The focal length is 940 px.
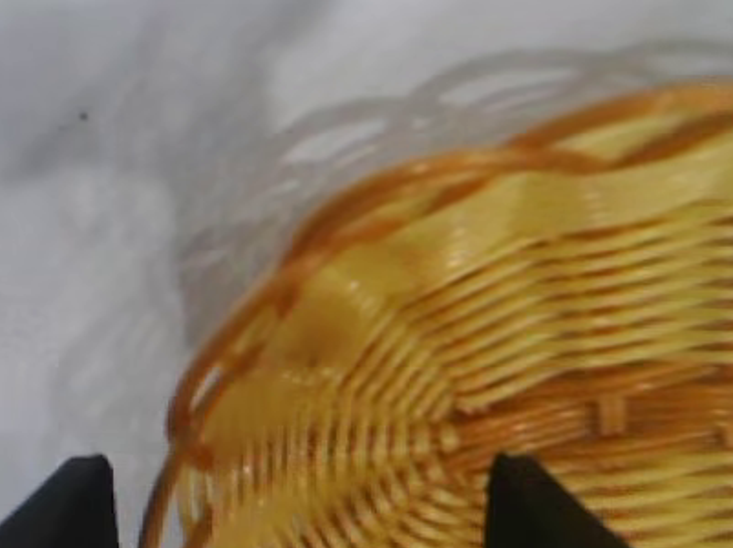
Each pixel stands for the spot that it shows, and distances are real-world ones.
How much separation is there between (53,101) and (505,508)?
10.3 centimetres

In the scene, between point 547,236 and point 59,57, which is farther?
point 59,57

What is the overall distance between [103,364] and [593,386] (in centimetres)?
8.8

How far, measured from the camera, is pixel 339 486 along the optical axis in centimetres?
14.9

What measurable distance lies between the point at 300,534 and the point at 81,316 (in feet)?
0.191

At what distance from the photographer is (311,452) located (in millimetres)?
146

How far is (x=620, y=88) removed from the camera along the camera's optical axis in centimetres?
17.3

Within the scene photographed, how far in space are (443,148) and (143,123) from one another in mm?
53

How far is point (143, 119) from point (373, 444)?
69 millimetres

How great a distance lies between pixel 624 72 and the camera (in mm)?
173

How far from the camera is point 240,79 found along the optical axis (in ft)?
0.539

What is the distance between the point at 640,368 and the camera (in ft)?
0.498

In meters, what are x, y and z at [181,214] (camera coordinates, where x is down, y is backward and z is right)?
(-0.011, -0.169, -0.033)

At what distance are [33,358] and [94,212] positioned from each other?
0.100 ft

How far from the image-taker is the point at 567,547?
97 mm

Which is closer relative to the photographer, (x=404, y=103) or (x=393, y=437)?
(x=393, y=437)

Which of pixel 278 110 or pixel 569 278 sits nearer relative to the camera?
pixel 569 278

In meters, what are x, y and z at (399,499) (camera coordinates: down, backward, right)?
(0.037, -0.152, 0.005)

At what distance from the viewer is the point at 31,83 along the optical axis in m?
0.160

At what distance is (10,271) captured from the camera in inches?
6.59

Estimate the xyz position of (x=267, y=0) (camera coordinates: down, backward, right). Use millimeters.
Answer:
(-46, -162, -17)
